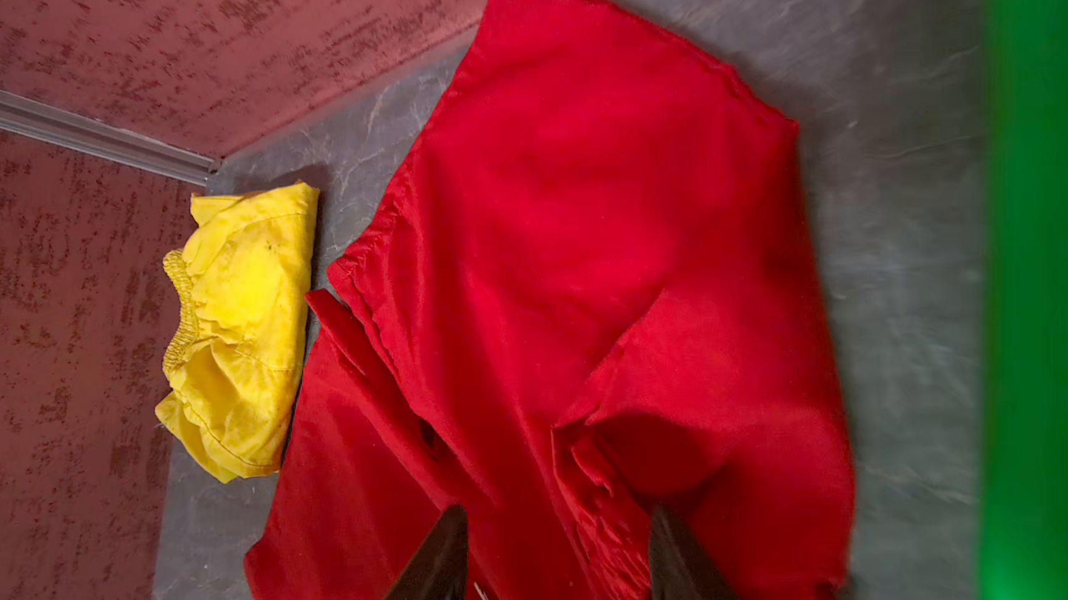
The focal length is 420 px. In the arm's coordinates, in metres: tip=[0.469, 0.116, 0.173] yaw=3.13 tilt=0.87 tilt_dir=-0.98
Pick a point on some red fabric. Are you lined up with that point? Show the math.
Red fabric: at (573, 361)
Going straight down, the gripper lands at: (700, 455)
Error right in the picture ≈ -0.079 m
Error up in the picture ≈ 0.046 m
Picture right, in the arm's axes = (cos(yaw), sin(yaw)) = (cos(3.13), sin(3.13)) = (-1.000, 0.012)
Picture up, in the arm's axes = (-sin(yaw), cos(yaw)) = (-0.012, -1.000)
Move = error right × picture right + error up × picture up = -0.079 × (-1.000, 0.012) + 0.046 × (-0.012, -1.000) = (0.078, -0.047) m
Goal = tip + move = (0.469, 0.116) + (0.078, -0.047) = (0.547, 0.069) m
Distance to move = √(0.078² + (-0.047)²) = 0.091 m
Lined up (within 0.02 m)? 0.091 ≥ 0.02, so no
